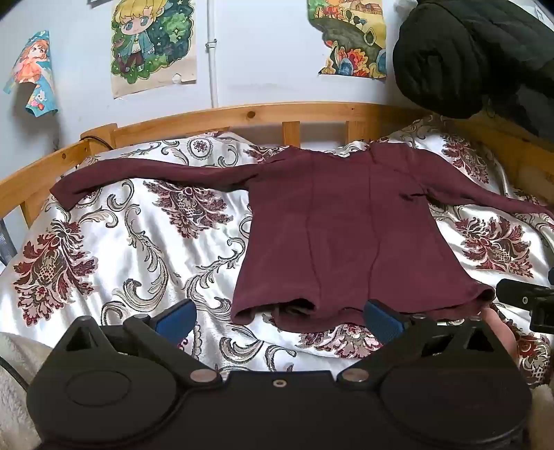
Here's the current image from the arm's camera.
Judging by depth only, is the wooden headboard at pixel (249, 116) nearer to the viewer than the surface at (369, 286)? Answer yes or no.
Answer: No
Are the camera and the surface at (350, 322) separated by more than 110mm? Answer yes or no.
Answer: Yes
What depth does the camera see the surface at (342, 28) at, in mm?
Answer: 572
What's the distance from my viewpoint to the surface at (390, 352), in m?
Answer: 0.067
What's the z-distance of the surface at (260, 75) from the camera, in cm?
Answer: 62.9
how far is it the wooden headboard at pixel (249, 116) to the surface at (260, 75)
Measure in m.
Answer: 0.144
